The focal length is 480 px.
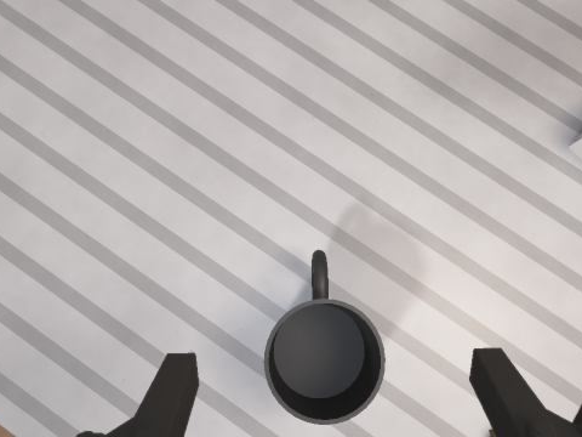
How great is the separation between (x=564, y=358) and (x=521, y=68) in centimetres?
25.7

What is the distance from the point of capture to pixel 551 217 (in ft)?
1.345

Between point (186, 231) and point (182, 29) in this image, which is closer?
point (186, 231)

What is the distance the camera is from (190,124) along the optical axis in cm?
42.8

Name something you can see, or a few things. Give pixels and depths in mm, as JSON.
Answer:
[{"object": "mug", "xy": [324, 356], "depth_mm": 387}]

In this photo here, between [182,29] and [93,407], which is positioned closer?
[93,407]

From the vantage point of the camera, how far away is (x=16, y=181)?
1.378ft

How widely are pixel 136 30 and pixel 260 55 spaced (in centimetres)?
11.4

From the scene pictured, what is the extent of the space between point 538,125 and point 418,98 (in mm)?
110

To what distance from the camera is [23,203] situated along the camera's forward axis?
0.417m

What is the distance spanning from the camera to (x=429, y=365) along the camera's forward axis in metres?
0.389

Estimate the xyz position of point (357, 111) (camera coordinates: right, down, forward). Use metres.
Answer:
(0.059, -0.096, 0.429)

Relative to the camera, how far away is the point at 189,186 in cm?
41.8

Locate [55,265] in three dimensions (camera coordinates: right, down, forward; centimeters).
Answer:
(-19.3, 3.8, 40.7)

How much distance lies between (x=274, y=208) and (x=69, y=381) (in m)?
0.212

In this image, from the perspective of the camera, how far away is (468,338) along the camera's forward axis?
1.287 ft

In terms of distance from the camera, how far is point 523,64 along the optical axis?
1.431 feet
